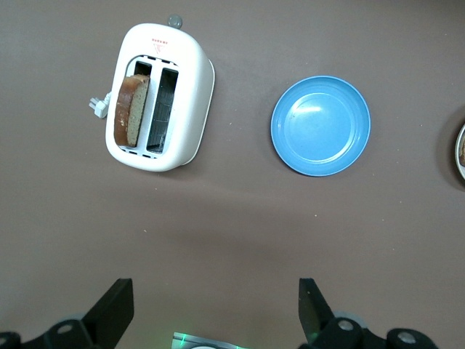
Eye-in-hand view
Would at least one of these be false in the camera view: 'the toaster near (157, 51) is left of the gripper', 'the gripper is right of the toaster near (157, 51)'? no
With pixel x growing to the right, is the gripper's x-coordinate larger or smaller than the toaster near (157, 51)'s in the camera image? larger
